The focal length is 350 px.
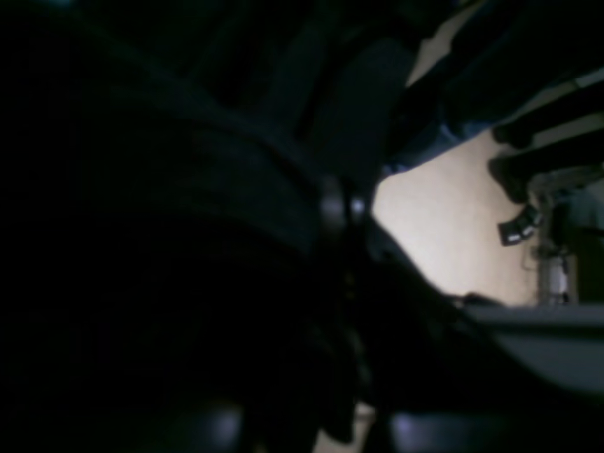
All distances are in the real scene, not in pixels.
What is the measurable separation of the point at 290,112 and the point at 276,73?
2.3cm

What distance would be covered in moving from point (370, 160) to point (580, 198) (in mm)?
2038

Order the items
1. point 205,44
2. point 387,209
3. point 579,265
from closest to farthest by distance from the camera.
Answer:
1. point 205,44
2. point 387,209
3. point 579,265

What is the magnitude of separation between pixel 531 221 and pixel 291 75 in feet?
5.32

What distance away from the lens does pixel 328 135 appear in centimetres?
21.4

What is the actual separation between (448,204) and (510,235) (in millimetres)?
353

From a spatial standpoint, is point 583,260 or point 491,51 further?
point 583,260

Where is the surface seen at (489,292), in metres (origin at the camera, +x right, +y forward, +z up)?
(0.737, 1.318, -0.262)

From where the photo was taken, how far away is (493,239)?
1398 mm

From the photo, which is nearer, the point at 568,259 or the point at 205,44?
the point at 205,44

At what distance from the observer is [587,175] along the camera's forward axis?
1.35 meters

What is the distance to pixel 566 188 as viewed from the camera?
146.5 centimetres

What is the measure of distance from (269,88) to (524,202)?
5.512 feet

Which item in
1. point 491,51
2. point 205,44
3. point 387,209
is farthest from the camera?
point 387,209

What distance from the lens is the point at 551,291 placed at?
140.6 cm

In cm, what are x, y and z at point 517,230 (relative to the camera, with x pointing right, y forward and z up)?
(92.1, 142.7, -1.7)

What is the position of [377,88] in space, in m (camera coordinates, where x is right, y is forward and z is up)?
(0.053, 0.240, 0.097)

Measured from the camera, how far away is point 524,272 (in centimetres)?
145.4

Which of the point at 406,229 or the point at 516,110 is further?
the point at 406,229

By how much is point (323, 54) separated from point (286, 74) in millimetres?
37

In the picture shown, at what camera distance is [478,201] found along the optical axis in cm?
139.9

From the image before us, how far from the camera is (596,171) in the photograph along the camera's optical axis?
131.4cm

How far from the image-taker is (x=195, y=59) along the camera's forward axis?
0.18 m
